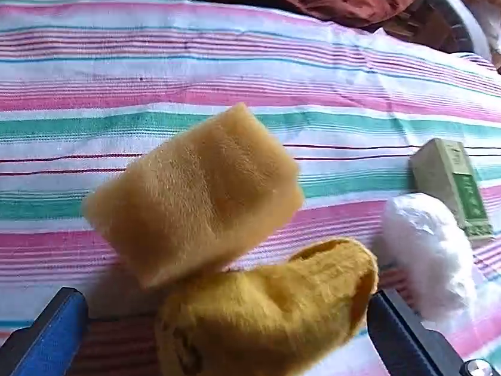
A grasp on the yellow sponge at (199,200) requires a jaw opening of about 1.7 inches.
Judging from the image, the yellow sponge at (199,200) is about 2.4 inches long.
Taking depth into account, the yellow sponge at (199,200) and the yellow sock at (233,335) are 1.6 inches apart.
